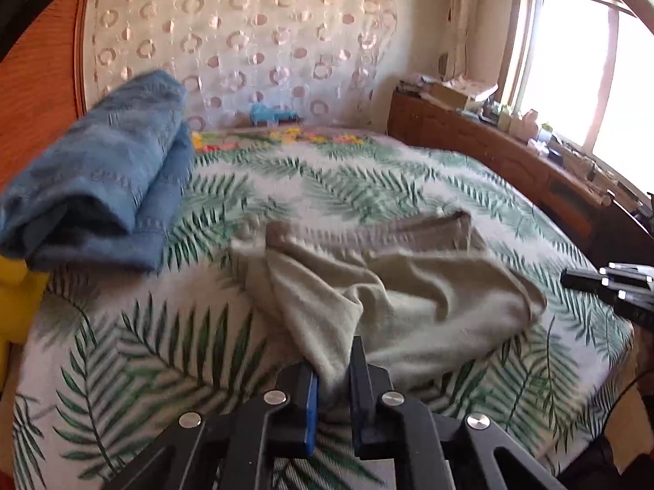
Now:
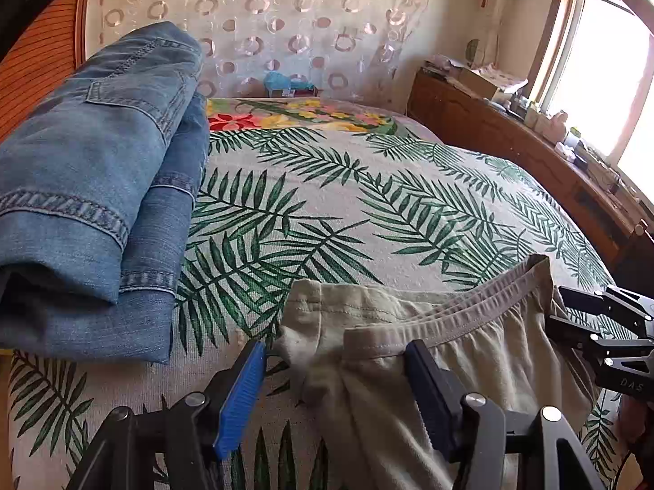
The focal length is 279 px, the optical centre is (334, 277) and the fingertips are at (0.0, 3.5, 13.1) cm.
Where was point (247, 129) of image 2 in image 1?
[224, 151]
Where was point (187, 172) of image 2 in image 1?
[178, 173]
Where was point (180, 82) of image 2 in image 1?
[171, 115]
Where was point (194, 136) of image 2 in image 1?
[183, 151]
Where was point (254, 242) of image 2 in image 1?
[221, 213]
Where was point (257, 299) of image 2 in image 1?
[219, 242]
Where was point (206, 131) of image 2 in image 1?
[191, 149]
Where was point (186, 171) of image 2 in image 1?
[178, 172]
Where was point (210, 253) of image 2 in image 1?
[192, 219]
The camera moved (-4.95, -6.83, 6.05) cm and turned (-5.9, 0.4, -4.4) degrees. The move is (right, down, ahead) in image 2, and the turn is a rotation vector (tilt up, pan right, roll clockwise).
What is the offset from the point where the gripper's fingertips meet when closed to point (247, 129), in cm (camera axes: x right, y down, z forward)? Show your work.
In image 1: (224, 151)
Lens distortion: too large to triangulate
Estimated depth ≈ 26.3 cm
Right of the camera ≈ -9.5 cm
Down from the camera ≈ -16.1 cm
Offset = (right, down, depth) − fingertips = (-9.5, -16.1, 26.3) − (0.0, 3.5, 13.1) = (-9.5, -19.6, 13.2) cm
Between the fingers? no
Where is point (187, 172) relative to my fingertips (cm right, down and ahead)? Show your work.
In image 1: (178, 173)
Lens distortion: too large to triangulate
Estimated depth ≈ 15.1 cm
Right of the camera ≈ -9.4 cm
Down from the camera ≈ -6.7 cm
Offset = (right, down, depth) − fingertips = (-9.4, -6.7, 15.1) − (0.0, 3.5, 13.1) = (-9.4, -10.2, 2.0) cm
Between the fingers? no
